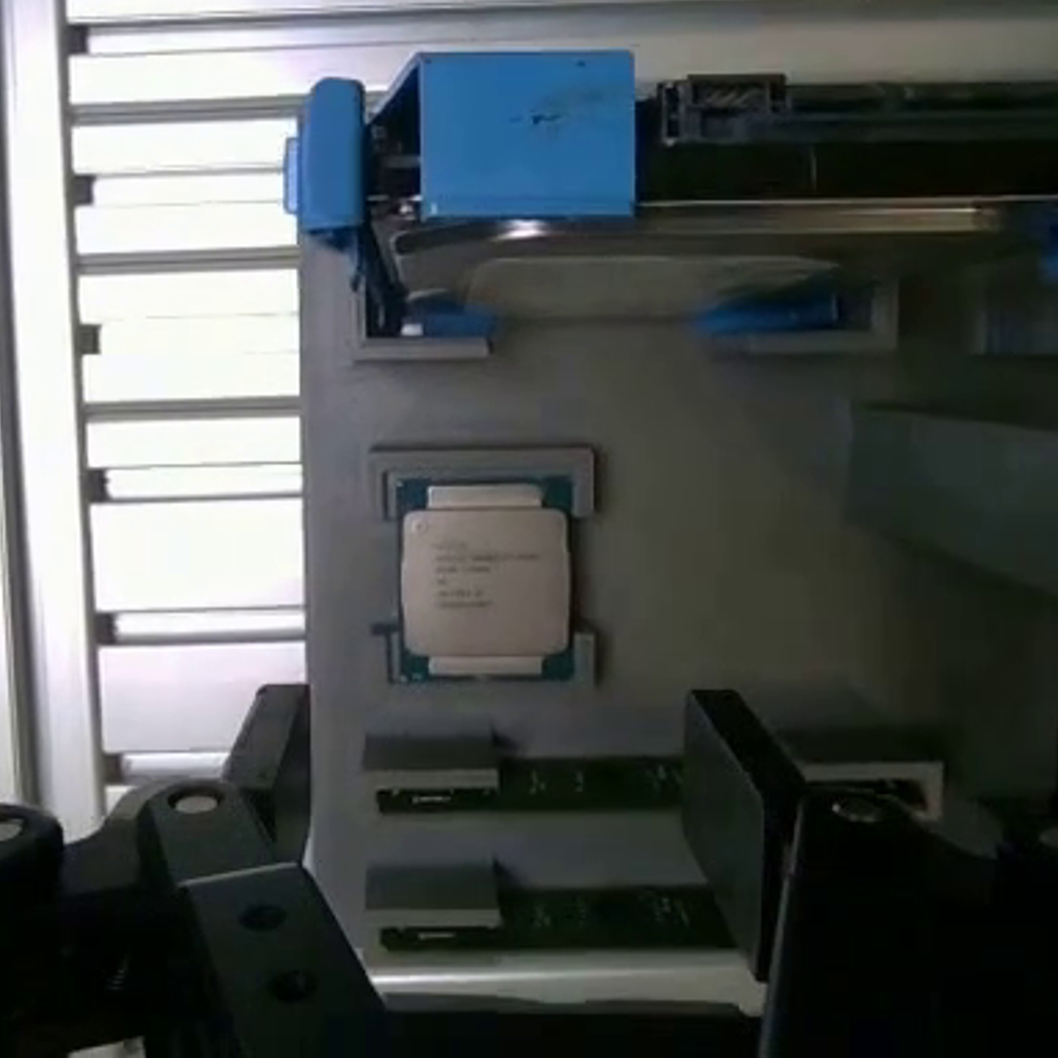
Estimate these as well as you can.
Which way would you flick the cpu, left or right from the camera's view, to widen its gap to the hard drive?
left
With a depth crop keeping only points closer than some threshold, which of the cpu or the hard drive could be kept while the other is removed?
the hard drive
Would a stick that only spans the distance from the camera to the cpu be long enough to touch the hard drive from the camera?
yes
Mirror the photo across its vertical centre line. From the cpu, which way is the hard drive now, left or right?
left
If you index the photo as a matrix with rows counted from the top, does the cpu sit in an earlier row than the hard drive?
no
